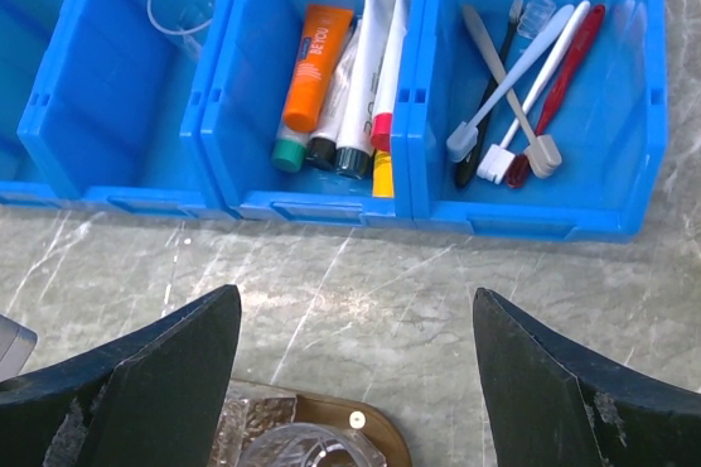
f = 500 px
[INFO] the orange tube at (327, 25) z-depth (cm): 46
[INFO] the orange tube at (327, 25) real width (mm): 33
